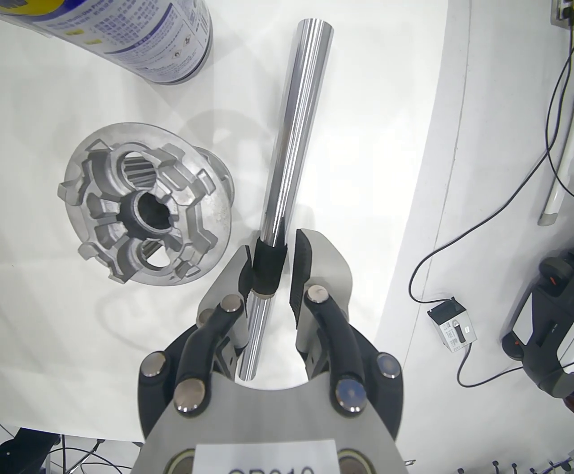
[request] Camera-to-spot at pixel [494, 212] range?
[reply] 28.1 in
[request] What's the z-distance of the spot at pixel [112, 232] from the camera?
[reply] 3.0 in
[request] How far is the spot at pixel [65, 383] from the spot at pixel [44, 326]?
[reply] 3.0 in
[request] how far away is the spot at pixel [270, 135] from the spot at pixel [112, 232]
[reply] 3.3 in
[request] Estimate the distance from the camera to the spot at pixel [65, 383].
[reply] 7.9 in
